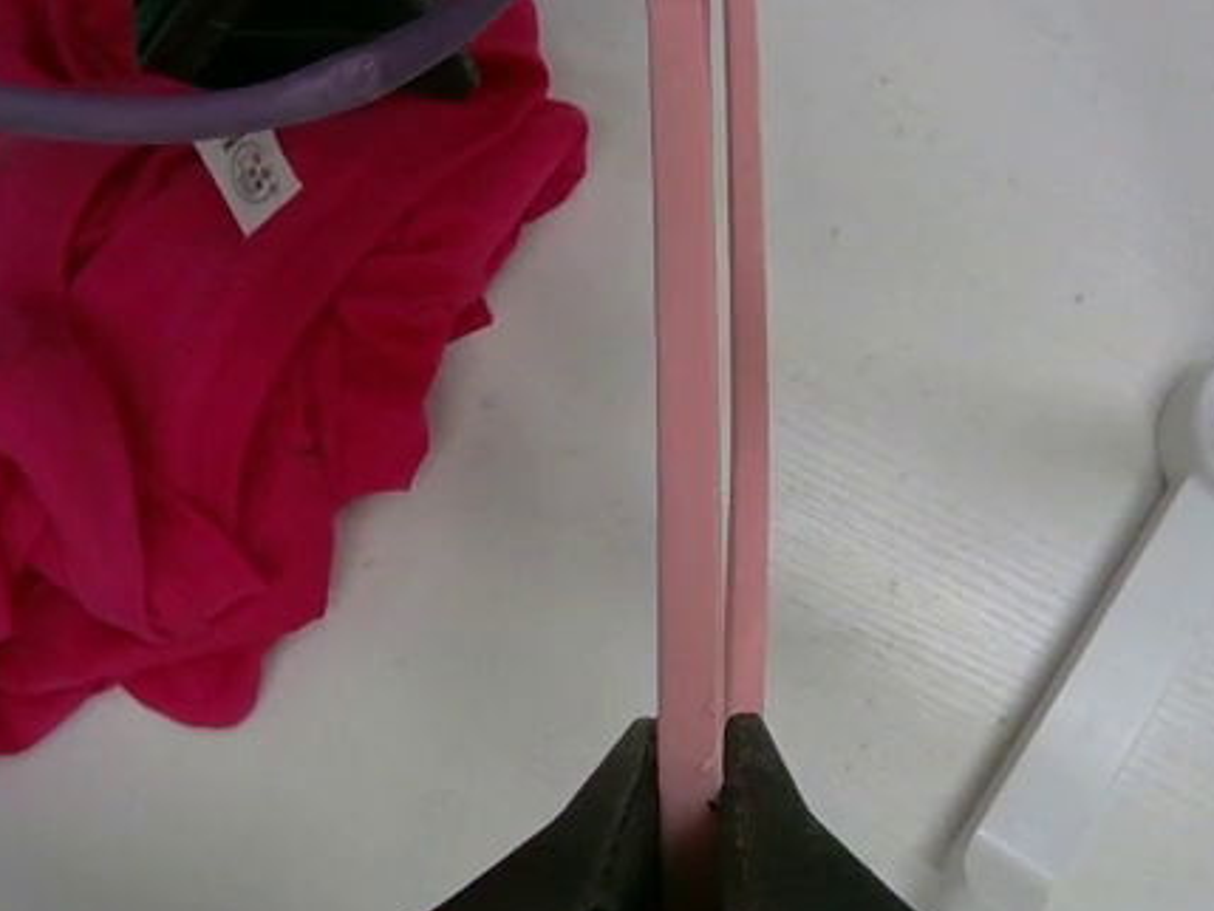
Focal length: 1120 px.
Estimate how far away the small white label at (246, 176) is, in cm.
32.0
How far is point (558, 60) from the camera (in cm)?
38.0
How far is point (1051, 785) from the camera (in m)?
0.34
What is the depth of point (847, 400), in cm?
37.4
